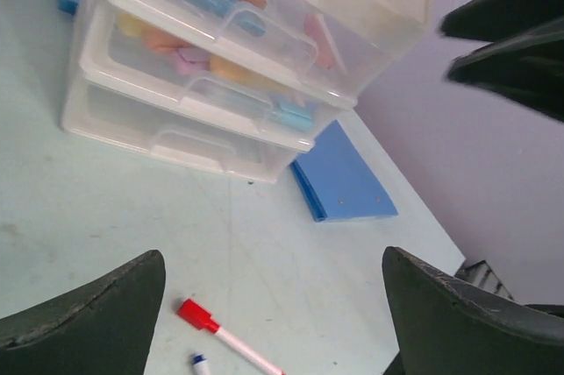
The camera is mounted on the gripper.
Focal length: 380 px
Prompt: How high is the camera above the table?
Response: ~27.7 cm

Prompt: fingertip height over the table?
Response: ~17.1 cm

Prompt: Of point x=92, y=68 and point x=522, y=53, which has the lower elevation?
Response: point x=92, y=68

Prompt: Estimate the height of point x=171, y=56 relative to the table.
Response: ~10.3 cm

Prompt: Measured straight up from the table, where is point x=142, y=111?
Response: ~4.2 cm

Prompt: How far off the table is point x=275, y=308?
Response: ~0.0 cm

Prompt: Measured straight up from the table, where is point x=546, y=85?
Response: ~26.5 cm

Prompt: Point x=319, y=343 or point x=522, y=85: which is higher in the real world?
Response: point x=522, y=85

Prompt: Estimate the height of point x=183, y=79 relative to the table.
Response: ~8.4 cm

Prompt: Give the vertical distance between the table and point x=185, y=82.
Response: ~8.4 cm

